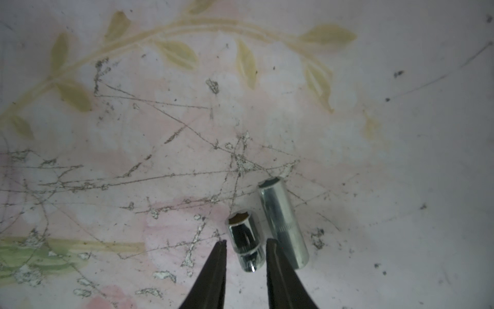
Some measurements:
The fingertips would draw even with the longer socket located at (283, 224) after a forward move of 0.7cm.
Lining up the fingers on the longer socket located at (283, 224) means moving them 2.1cm to the right and 1.0cm up.
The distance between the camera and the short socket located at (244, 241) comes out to 10.0cm.
